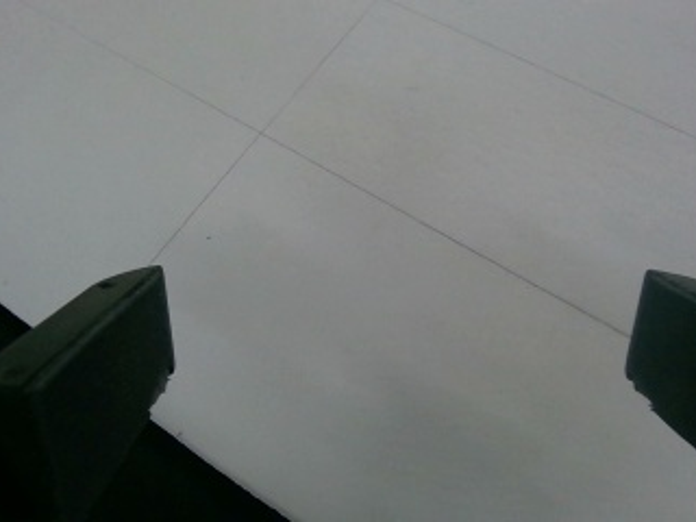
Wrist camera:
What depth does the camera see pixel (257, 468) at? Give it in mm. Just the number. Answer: 151
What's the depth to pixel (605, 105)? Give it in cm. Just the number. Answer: 19.7
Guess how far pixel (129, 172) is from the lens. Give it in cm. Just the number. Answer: 19.2
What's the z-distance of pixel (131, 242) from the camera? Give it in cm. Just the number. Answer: 18.0
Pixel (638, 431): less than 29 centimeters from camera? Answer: yep
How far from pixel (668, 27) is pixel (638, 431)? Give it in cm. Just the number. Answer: 18.0
